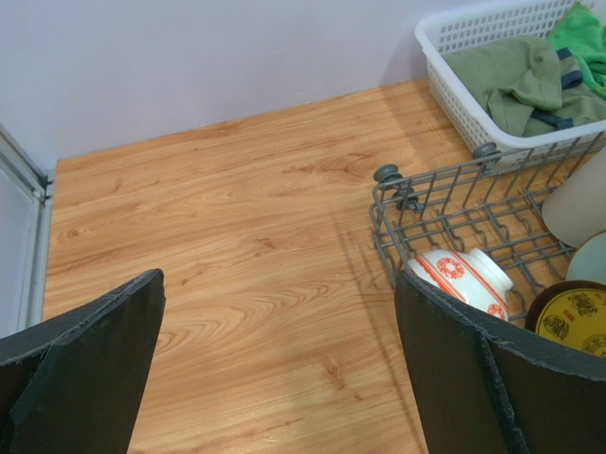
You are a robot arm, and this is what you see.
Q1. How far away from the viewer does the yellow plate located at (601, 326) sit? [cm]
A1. Approximately 36.9 centimetres.

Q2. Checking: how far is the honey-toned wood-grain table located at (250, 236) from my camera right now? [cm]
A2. Estimated at 53.2 centimetres.

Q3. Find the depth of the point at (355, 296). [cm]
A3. The camera is 48.1 centimetres from the point at (355, 296).

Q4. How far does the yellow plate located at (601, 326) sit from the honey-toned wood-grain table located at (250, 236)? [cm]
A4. My estimate is 37.6 centimetres.

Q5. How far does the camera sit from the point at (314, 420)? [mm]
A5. I'd say 410 millimetres.

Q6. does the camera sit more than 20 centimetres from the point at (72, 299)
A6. Yes

